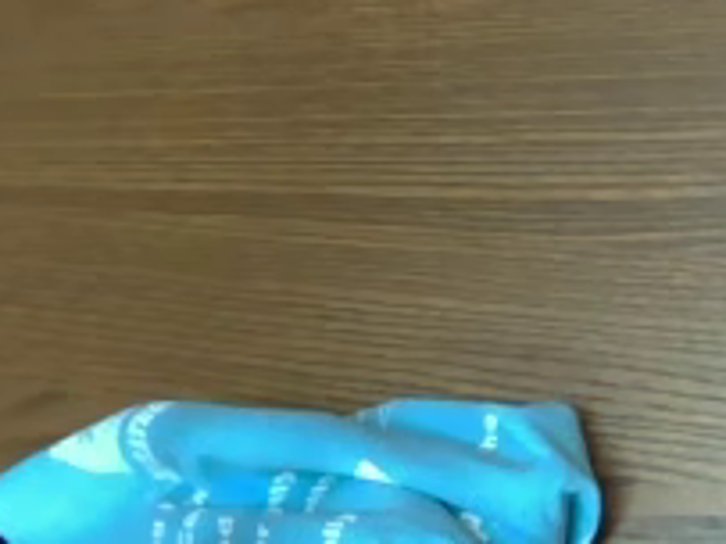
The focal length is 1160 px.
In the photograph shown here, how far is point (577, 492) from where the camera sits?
1.254ft

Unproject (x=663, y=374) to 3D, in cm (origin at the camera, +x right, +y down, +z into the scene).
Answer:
(10.4, 3.5, 39.2)

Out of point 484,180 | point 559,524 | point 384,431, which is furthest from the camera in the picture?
point 484,180

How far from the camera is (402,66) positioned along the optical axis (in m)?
0.469

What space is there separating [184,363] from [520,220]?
157mm

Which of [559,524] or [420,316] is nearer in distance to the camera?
[559,524]

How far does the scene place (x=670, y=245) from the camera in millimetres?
400

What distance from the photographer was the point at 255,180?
0.492 meters

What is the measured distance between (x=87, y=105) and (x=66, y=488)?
0.187m

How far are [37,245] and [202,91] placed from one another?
0.354 ft

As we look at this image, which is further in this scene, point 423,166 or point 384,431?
point 423,166

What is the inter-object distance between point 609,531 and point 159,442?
6.65 inches

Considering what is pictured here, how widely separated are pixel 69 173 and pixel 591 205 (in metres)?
0.252

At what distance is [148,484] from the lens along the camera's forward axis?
43.5 cm

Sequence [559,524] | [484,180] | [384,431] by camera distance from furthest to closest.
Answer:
[484,180], [384,431], [559,524]

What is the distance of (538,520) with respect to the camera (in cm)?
37.8

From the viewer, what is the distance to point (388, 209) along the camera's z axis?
0.458 meters

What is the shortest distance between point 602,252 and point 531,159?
0.047m

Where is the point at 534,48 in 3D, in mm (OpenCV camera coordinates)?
(66, -84, 442)

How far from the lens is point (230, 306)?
1.594 feet

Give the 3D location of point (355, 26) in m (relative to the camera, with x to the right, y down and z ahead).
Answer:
(-0.002, -0.100, 0.483)

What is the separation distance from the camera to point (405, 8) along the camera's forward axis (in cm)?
47.3

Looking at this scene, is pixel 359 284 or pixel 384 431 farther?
pixel 359 284
